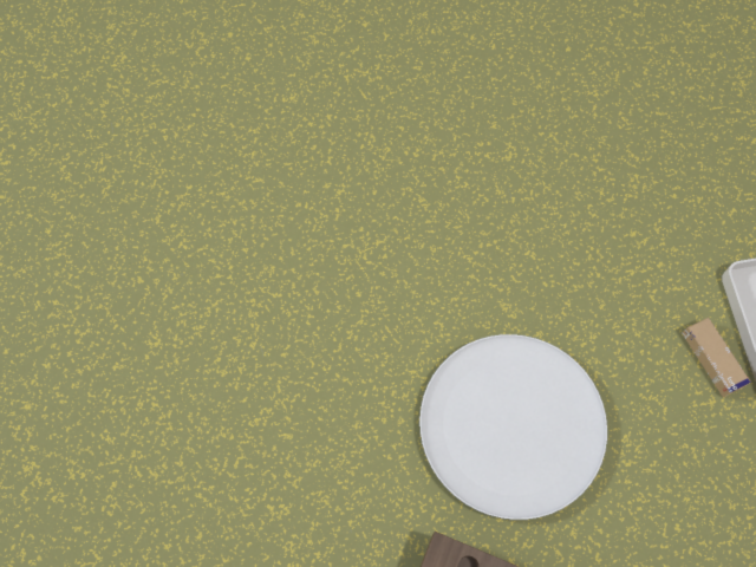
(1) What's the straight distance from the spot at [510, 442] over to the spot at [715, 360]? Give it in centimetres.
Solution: ~16.1 cm
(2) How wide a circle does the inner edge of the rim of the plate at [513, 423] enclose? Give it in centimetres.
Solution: ~13.2 cm
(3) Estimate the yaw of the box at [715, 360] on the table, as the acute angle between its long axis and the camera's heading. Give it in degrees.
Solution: ~27 deg
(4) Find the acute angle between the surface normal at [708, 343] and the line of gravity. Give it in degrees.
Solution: ~1 deg
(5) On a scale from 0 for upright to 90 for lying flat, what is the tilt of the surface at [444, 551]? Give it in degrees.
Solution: ~90 deg
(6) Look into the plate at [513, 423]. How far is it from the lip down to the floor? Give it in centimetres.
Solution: ~0.7 cm
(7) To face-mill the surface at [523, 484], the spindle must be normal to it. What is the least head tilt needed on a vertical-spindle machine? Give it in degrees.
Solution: ~0 deg
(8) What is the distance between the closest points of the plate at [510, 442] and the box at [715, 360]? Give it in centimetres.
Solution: ~8.3 cm
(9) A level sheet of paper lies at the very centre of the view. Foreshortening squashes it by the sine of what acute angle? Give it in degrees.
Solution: ~69 deg
